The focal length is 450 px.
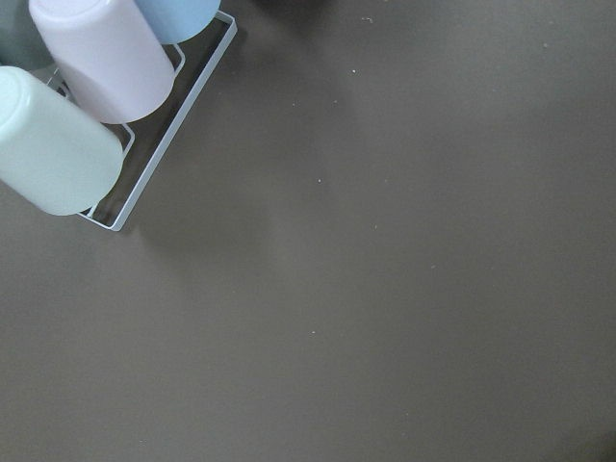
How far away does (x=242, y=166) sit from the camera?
1.350 feet

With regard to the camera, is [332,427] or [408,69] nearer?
[332,427]

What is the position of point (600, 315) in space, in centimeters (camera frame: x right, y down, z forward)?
(24.6, 6.9, 37.6)

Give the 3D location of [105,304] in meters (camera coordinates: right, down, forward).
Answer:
(-0.180, 0.063, 0.396)

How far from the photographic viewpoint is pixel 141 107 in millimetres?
323

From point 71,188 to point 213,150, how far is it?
0.472 feet

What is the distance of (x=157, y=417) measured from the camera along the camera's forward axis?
0.378 m

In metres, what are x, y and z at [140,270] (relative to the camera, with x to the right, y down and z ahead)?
(-0.150, 0.033, 0.400)

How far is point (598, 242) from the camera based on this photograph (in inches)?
15.19

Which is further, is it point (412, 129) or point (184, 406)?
point (412, 129)

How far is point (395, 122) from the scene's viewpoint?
0.412 metres

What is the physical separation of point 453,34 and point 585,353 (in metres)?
0.308

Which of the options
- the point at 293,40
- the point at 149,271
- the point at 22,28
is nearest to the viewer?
the point at 22,28

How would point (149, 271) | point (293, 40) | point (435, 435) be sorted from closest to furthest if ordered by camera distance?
point (435, 435) → point (149, 271) → point (293, 40)

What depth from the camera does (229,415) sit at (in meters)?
0.376

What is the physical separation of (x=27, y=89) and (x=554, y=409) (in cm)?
44.2

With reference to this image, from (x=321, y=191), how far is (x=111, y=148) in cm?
17.7

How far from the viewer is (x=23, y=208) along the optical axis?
41.4 centimetres

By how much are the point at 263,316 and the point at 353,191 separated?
0.449ft

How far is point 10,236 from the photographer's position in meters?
0.410

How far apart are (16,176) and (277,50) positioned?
25.7cm

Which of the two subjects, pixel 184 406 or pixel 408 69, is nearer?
pixel 184 406

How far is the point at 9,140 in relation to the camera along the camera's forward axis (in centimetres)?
25.3
